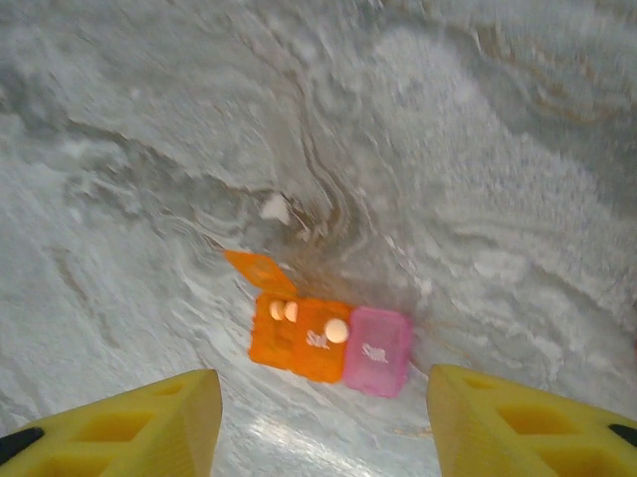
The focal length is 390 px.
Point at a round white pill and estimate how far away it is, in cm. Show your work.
Pixel: (336, 332)
Edge pixels: (336, 318), (336, 343)
Size in the image = 343 - 318 = 25 px
True size ≈ 1.2 cm
Distance from the camera = focal length × true size / size in the image = 390 × 1.2 / 25 = 18.7 cm
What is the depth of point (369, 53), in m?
0.236
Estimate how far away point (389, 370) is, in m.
0.181
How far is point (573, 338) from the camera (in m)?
0.171
